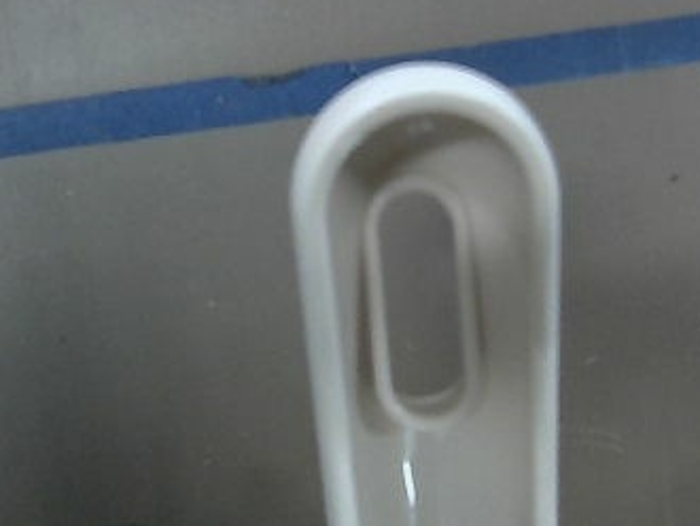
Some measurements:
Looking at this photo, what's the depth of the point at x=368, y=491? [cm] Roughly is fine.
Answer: Approx. 21 centimeters.
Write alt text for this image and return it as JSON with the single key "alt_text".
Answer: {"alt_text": "Blurry close-up of the rounded end of a white plastic handle with an elongated hole, against a grey surface with a blue stripe."}
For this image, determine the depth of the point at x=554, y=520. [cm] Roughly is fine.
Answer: Approx. 21 centimeters.
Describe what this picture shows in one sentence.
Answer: A white plastic handle-like piece with a rounded end and an oblong hole lies over a grey surface crossed by a blue strip.
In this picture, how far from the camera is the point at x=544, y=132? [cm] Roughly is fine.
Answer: Approx. 21 centimeters.
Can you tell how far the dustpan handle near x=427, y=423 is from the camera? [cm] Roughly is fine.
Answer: Approx. 21 centimeters.
